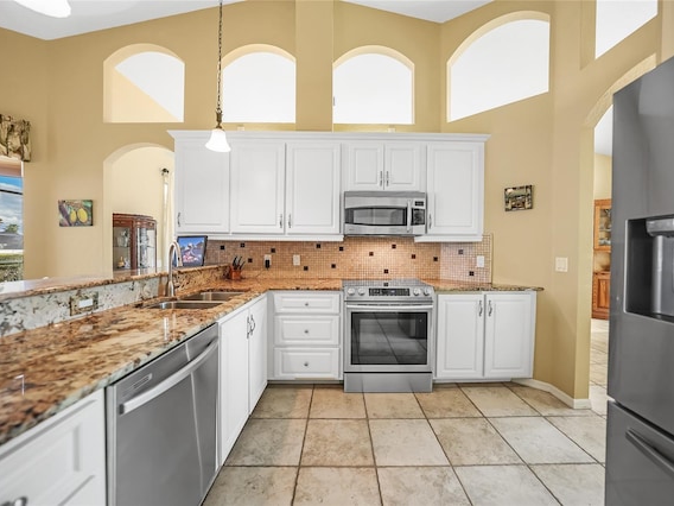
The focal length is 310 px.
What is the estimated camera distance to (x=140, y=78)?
4750 mm

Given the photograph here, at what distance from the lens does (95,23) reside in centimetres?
343

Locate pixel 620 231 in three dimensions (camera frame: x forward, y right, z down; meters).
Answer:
(1.09, 0.99, -0.08)

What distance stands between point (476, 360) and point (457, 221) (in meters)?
1.32

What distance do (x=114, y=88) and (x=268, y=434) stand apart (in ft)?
16.6

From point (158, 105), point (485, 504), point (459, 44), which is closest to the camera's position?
point (485, 504)

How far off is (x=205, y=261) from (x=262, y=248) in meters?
0.62

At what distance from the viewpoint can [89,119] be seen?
11.5 feet

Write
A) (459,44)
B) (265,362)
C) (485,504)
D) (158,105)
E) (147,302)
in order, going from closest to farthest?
(485,504) → (147,302) → (265,362) → (459,44) → (158,105)

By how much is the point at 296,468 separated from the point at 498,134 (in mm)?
3247

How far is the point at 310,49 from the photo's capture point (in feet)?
10.8

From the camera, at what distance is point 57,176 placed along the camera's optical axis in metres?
3.52

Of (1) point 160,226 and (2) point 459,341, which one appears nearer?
(2) point 459,341

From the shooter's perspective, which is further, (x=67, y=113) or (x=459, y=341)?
(x=67, y=113)

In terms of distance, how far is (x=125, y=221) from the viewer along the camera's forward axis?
13.8 ft

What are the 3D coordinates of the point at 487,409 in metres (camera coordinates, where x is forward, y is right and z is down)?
(2.48, 1.19, 1.24)

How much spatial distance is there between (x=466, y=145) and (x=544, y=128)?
0.64 metres

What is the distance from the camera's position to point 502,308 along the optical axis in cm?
280

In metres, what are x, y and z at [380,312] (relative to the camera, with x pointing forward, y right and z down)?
(2.73, 0.38, 0.52)

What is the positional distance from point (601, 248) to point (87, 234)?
25.4ft

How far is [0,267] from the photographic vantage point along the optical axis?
4.05 m

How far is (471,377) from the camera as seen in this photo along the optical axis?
2.81 meters
